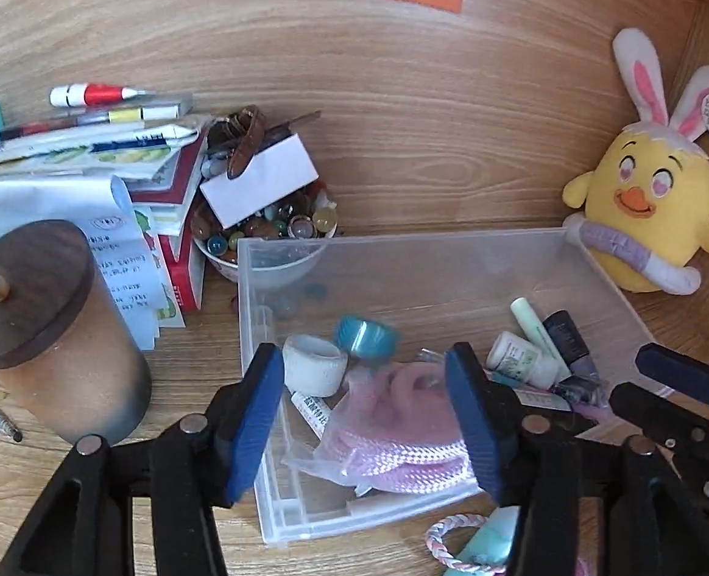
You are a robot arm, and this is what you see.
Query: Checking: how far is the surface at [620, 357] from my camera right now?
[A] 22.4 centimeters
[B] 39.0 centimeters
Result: A
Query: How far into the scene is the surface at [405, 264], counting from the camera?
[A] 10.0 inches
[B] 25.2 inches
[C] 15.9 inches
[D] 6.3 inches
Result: A
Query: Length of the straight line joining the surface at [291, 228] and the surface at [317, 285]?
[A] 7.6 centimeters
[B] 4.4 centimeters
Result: B
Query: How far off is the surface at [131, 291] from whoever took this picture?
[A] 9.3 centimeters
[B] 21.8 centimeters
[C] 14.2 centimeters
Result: B
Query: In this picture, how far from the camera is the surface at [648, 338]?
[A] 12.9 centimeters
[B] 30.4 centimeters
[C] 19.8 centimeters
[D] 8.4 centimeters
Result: C
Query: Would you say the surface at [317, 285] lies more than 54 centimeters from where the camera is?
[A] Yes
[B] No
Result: B
